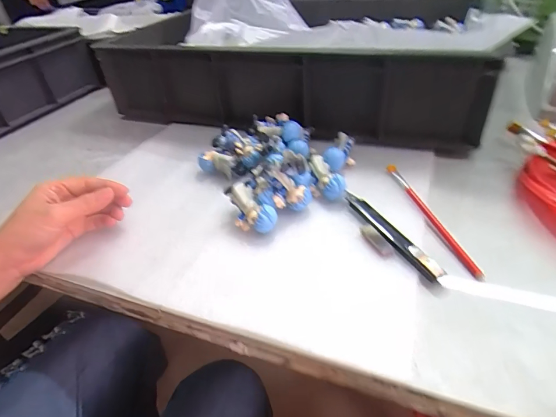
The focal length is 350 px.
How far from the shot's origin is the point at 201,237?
0.36 m

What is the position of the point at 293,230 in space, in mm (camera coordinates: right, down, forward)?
(16, 22, 352)

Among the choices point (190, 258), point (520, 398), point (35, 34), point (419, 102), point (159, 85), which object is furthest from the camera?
point (35, 34)

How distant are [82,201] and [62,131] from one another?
1.202 feet

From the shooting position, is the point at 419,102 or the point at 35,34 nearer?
the point at 419,102

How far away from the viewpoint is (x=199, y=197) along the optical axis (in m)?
0.41

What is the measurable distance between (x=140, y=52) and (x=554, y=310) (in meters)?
0.58

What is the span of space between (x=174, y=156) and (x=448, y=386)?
415mm

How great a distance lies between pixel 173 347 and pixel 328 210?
90.1 centimetres

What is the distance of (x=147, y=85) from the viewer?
0.57m

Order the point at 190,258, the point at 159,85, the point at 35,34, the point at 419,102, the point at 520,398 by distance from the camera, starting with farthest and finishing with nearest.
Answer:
the point at 35,34 → the point at 159,85 → the point at 419,102 → the point at 190,258 → the point at 520,398

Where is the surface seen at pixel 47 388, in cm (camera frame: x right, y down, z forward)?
(-27.1, 21.1, 41.3)

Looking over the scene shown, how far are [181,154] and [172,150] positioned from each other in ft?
0.08

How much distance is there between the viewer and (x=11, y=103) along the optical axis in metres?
0.59

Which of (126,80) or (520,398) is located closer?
(520,398)

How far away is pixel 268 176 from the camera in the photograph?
1.191ft

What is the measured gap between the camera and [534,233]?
1.122 ft

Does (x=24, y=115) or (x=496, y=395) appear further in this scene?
(x=24, y=115)

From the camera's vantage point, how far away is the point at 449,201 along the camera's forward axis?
0.39m

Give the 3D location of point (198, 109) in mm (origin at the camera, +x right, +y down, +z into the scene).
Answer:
(-128, -159, 565)

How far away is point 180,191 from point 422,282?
0.939 ft

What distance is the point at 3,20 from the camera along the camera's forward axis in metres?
0.93

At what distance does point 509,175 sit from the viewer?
0.42m
